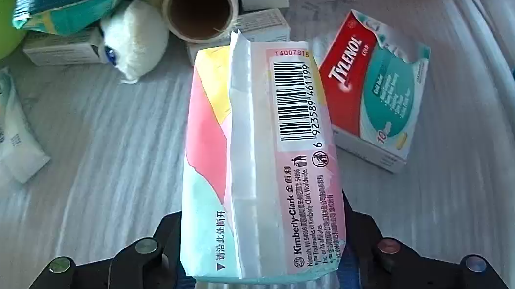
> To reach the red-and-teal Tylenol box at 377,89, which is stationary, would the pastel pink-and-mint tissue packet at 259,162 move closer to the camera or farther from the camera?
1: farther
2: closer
1
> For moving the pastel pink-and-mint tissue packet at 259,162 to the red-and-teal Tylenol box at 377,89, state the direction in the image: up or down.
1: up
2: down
1
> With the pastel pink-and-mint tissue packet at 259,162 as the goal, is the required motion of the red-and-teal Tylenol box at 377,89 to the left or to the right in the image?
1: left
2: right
1
